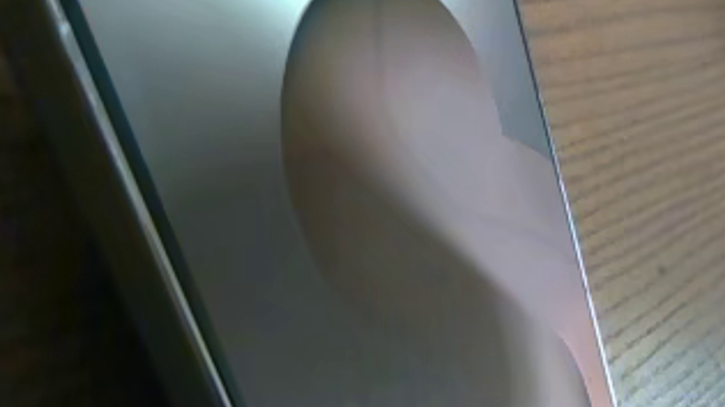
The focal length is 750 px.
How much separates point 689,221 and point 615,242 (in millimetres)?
32

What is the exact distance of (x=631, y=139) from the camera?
15.4 centimetres

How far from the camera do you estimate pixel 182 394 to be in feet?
0.283

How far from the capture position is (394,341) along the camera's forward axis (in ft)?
0.317

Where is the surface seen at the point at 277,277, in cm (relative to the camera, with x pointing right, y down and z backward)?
(-0.9, 0.8, -8.7)

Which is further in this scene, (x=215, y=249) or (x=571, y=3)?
(x=571, y=3)

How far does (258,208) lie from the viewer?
0.086 metres

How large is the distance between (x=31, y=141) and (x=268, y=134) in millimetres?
24

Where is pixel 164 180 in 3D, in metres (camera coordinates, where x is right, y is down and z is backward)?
(-0.020, -0.002, -0.080)

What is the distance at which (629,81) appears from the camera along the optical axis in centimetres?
15.5

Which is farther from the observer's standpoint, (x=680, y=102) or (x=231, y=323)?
(x=680, y=102)

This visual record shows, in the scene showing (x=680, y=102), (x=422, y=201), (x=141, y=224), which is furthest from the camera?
(x=680, y=102)

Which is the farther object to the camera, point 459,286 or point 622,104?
point 622,104

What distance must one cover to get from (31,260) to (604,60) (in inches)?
4.39

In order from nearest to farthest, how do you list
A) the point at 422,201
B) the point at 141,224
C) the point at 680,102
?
the point at 141,224 → the point at 422,201 → the point at 680,102

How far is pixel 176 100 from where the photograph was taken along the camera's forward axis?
0.082m

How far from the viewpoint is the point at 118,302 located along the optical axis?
3.47 inches

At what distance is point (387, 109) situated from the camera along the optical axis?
10.2cm

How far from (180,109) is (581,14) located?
0.091 meters

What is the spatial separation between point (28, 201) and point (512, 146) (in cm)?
7.0

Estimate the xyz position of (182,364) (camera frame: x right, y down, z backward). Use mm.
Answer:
(-19, 18, -84)

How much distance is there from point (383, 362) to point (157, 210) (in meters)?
0.034

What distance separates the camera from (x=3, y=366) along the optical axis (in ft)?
0.266
